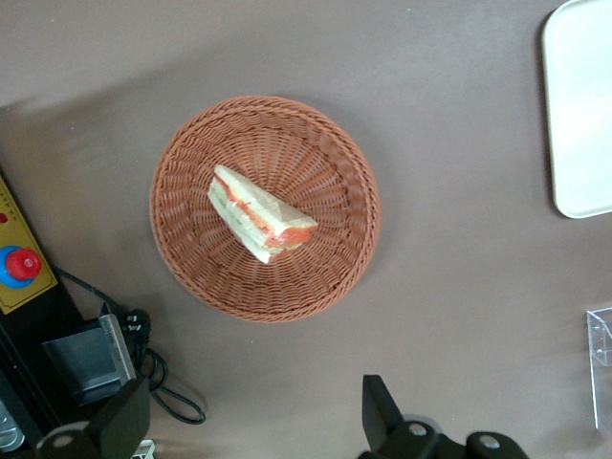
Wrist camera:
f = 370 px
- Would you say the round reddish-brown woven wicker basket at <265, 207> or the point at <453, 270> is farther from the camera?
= point at <453, 270>
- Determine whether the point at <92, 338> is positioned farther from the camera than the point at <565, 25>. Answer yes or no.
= Yes
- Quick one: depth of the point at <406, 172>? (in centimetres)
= 49.7
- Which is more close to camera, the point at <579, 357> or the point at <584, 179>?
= point at <584, 179>
